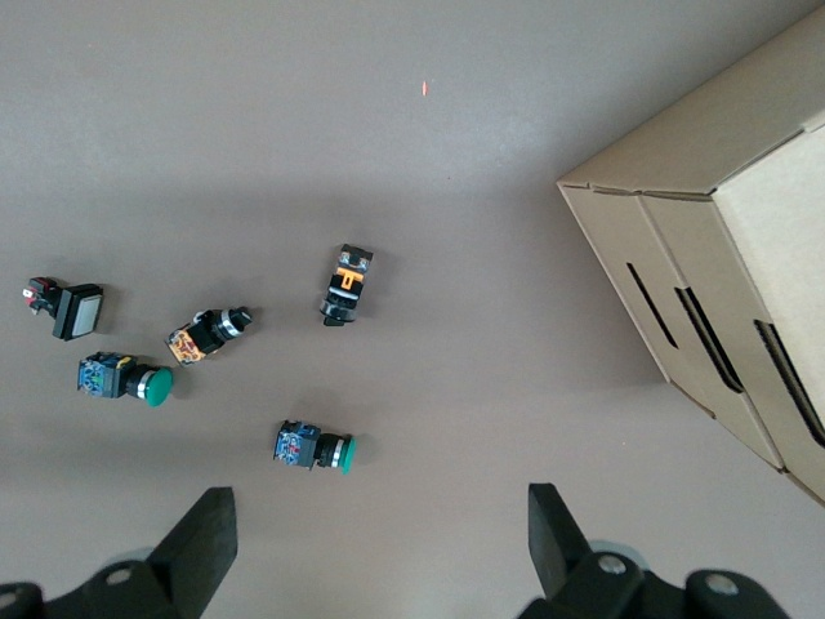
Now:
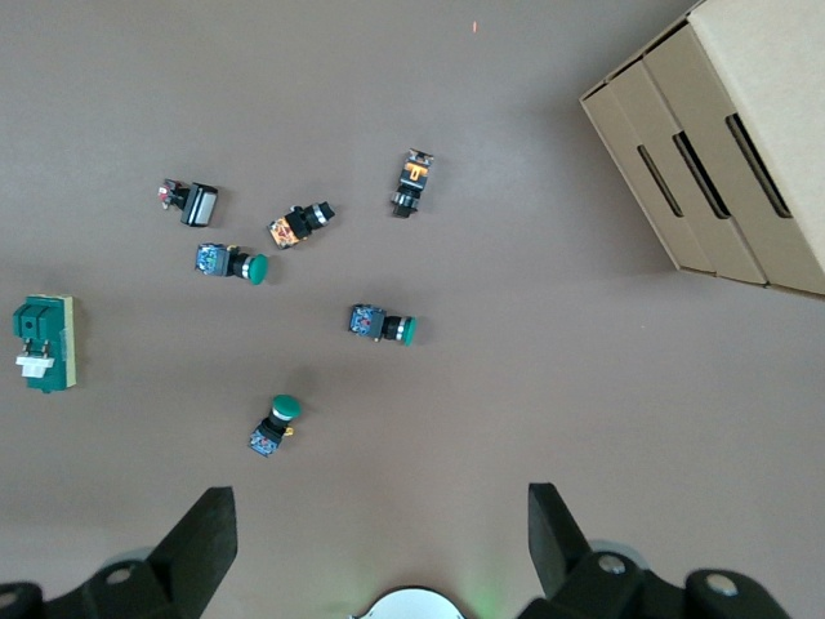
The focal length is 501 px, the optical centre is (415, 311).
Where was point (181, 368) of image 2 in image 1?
[76, 490]
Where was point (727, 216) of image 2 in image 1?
[740, 389]
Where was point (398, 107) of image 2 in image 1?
[327, 189]
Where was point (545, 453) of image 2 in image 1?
[509, 574]
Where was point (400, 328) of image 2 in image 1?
[335, 454]
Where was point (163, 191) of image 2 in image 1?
[28, 294]
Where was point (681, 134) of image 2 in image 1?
[687, 290]
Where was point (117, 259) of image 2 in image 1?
out of view
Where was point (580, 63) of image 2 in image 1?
[559, 137]
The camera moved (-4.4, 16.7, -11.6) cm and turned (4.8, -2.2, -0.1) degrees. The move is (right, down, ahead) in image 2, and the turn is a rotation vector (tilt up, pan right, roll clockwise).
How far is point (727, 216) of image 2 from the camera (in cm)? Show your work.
In image 1: (740, 389)
Lens distortion: small
Without the rotation = (740, 389) rotated by (-4.8, 2.2, 0.1) degrees = (774, 436)
Shift in y = 436 - 216 = 220 px
Pixels from centre = 436 - 311 = 125 px
Depth = (focal length * move down - pixels from centre * move ahead) / shift = (501 * 16.7 - 125 * (-11.6)) / 220 = (8366.7 - (-1450)) / 220 = 9816.7 / 220 = 44.6 cm
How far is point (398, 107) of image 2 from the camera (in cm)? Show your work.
In image 1: (327, 189)
Lens distortion: small
Without the rotation = (327, 189) rotated by (-4.8, 2.2, 0.1) degrees = (348, 233)
Shift in y = 233 - 107 = 126 px
Pixels from centre = 233 - 311 = -78 px
Depth = (focal length * move down - pixels from centre * move ahead) / shift = (501 * 16.7 - (-78) * (-11.6)) / 126 = (8366.7 - 904.8) / 126 = 7461.9 / 126 = 59.2 cm
